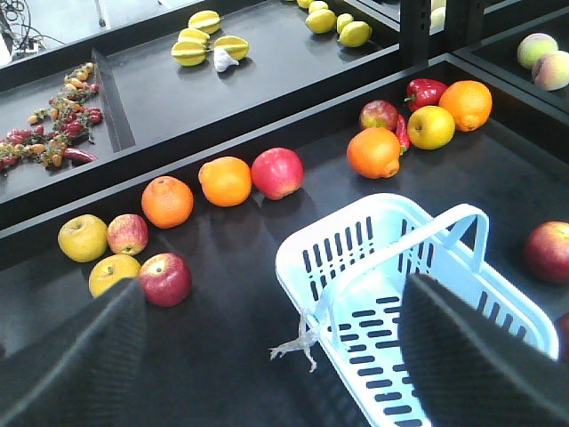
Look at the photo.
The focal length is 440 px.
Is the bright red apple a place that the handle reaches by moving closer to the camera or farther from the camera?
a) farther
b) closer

a) farther

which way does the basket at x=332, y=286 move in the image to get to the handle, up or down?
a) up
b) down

a) up

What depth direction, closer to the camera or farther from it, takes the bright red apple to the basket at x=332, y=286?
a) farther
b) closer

b) closer

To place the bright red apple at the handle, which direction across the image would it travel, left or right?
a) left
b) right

b) right

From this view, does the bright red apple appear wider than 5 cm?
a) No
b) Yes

b) Yes

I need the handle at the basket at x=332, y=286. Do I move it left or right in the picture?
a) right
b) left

b) left

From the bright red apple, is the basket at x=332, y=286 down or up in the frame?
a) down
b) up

a) down

